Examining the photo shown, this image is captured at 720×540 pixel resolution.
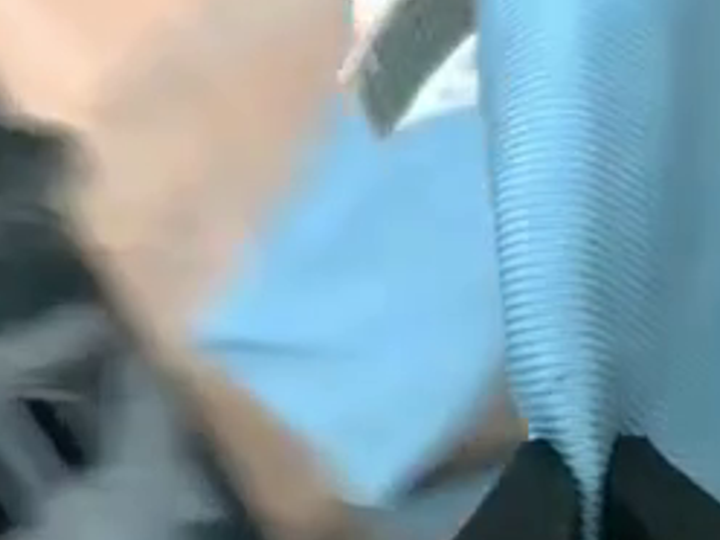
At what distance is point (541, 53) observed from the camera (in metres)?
0.111

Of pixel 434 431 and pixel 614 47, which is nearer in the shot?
pixel 614 47

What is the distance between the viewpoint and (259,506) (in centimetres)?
41.2

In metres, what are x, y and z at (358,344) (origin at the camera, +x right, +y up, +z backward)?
(0.000, -0.028, -0.355)

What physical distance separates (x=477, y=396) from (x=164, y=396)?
0.480 ft

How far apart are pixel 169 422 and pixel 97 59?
0.153m

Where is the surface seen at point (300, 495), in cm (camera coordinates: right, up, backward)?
(-2.4, -9.5, -40.0)

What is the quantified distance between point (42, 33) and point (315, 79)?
0.128m

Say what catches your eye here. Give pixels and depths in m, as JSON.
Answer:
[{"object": "cloth", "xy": [553, 384], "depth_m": 0.098}]

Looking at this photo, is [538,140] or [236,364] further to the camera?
[236,364]

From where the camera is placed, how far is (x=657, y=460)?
3.72 inches

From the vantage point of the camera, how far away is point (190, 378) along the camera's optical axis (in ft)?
1.374

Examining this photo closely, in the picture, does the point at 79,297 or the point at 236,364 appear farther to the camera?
the point at 79,297

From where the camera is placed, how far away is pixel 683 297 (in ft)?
0.359

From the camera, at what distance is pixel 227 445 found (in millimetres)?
414

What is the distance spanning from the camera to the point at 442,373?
34.6cm

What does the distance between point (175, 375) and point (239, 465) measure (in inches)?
1.91

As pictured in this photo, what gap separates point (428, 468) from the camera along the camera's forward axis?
0.363 m
